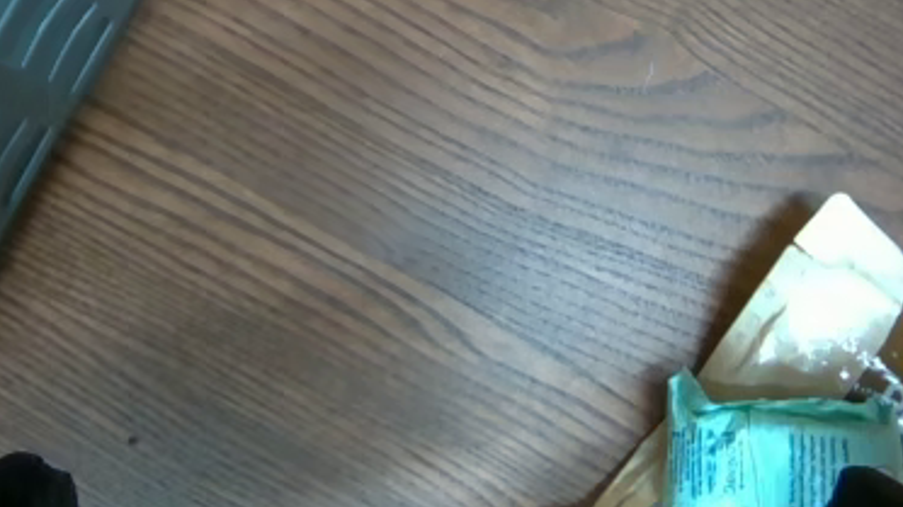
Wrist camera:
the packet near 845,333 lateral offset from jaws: 0.137 meters right
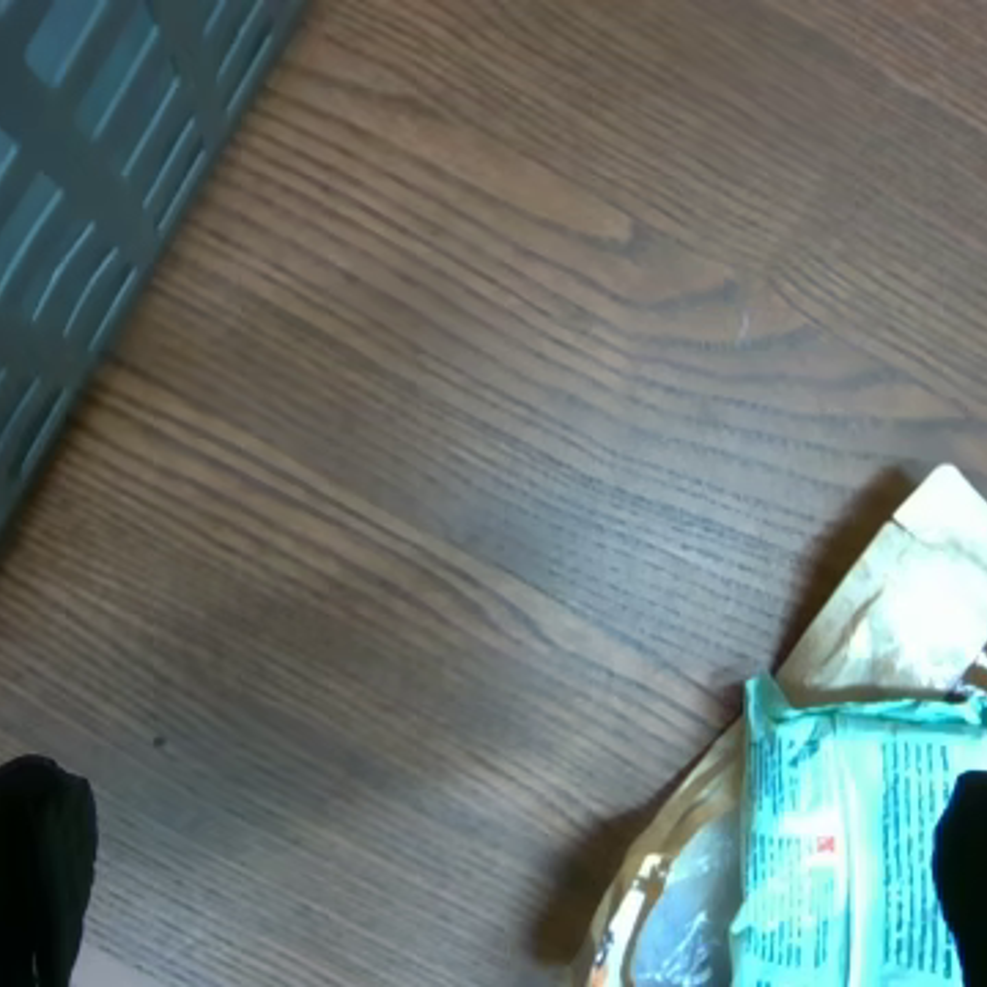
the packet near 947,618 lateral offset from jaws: 0.132 meters right
